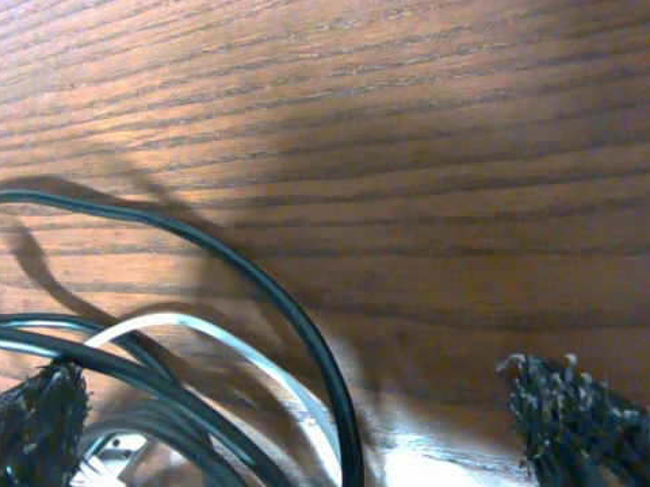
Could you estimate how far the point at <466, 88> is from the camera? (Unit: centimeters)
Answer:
The point at <466, 88> is at a depth of 10.7 centimeters.
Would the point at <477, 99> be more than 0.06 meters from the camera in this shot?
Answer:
Yes.
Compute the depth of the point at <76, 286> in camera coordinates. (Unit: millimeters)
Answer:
Looking through the camera, the point at <76, 286> is about 142 millimeters away.
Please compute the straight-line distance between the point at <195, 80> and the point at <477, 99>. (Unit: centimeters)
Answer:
The distance from the point at <195, 80> to the point at <477, 99> is 8.0 centimeters.
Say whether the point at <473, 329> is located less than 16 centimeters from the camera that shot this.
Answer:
Yes.
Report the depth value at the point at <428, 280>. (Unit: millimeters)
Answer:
The camera is separated from the point at <428, 280> by 108 millimeters.
